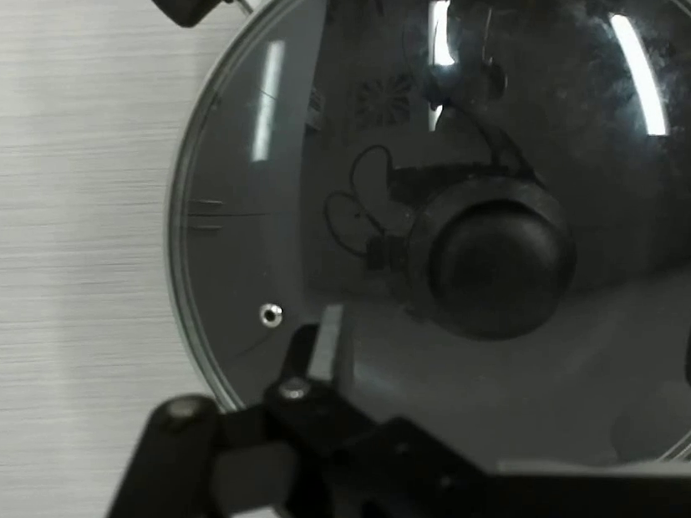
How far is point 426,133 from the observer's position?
23.0 cm

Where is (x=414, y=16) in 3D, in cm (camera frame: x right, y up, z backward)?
(2.6, 8.9, -22.4)

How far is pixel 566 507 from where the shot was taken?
8.5 cm

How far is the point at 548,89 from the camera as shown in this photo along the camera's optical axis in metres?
0.221

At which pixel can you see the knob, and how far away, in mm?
(500, 266), 202 mm

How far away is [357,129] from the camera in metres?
0.235

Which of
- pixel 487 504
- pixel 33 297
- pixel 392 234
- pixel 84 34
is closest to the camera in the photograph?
pixel 487 504

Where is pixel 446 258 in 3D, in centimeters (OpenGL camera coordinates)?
(3.5, 0.0, -20.7)

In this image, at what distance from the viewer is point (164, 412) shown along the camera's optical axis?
0.109 m

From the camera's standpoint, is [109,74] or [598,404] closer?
[598,404]

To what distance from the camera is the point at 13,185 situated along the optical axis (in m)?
0.372

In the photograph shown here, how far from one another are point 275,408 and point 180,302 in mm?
159

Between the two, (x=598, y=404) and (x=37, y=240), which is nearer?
(x=598, y=404)

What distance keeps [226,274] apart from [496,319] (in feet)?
0.368

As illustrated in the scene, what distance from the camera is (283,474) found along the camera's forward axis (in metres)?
0.115

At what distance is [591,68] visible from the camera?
218 millimetres

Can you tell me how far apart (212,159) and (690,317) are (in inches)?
7.91

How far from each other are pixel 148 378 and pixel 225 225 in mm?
174
